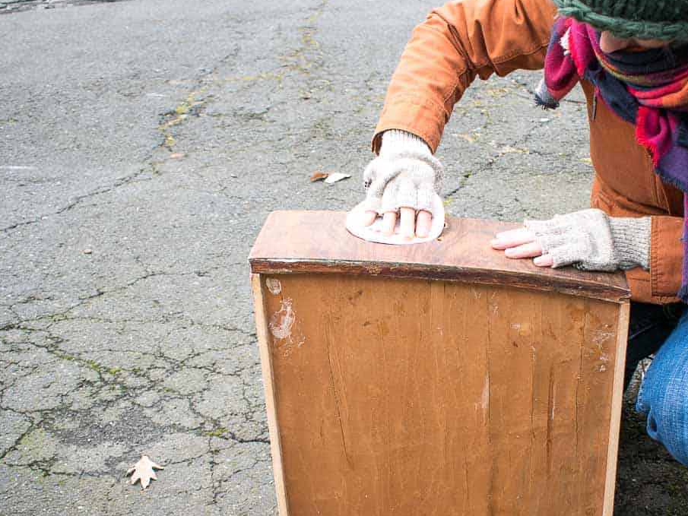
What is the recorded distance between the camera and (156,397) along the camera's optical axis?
2709mm

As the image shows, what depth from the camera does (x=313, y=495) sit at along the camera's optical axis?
198cm

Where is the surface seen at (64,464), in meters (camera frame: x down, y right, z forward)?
(0.55, -0.74, 2.41)

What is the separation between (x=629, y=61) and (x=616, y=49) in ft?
0.11

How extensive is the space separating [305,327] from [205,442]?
85 cm

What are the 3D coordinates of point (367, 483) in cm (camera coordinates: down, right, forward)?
(50, 5, 196)

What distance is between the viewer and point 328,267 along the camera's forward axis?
1.70 m

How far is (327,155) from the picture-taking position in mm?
4688

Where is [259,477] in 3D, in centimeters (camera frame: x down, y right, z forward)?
(57, -22, 234)

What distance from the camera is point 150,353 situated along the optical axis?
293cm

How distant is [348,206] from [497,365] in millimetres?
2310

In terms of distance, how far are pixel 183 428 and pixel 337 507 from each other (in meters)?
0.72

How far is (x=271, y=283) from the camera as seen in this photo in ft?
5.74

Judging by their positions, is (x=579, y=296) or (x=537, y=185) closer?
(x=579, y=296)

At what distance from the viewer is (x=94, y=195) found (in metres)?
4.24

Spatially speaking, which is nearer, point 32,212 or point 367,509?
point 367,509

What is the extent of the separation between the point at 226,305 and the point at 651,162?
174 centimetres

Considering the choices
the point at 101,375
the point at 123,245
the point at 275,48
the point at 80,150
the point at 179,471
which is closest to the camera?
the point at 179,471

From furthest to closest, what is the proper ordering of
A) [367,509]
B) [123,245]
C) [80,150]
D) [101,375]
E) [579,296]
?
[80,150]
[123,245]
[101,375]
[367,509]
[579,296]

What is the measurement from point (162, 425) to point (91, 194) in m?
1.96

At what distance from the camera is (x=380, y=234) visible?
181 centimetres

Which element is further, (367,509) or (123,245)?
(123,245)

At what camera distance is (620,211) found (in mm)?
2065
